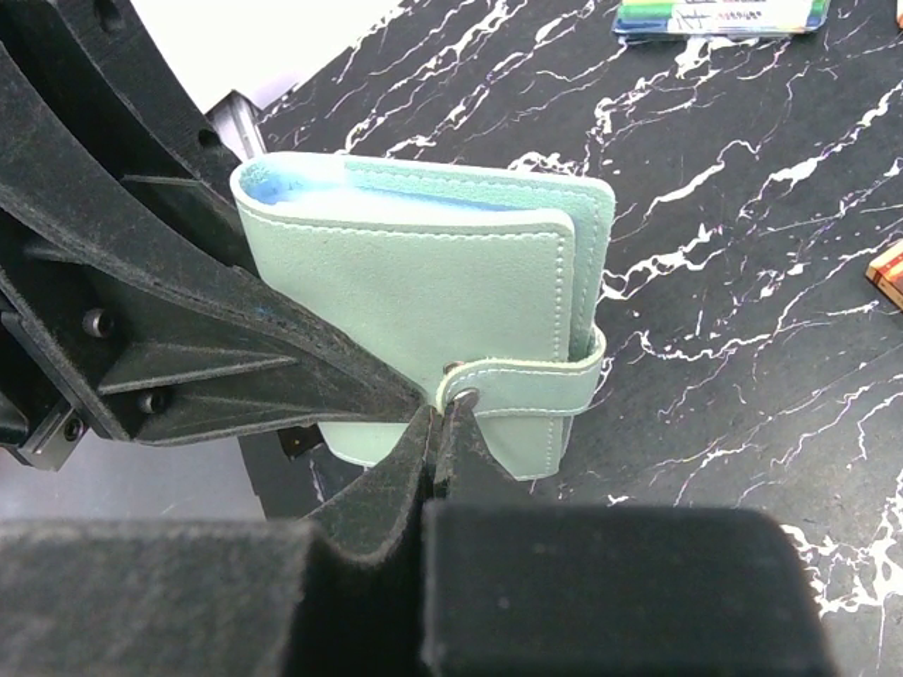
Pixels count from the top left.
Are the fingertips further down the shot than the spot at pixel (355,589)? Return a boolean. False.
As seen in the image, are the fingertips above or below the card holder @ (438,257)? In the image, the fingertips are below the card holder @ (438,257).
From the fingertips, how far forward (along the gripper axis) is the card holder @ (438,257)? Estimated 0.4 inches.
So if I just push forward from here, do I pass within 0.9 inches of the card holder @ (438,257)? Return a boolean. False
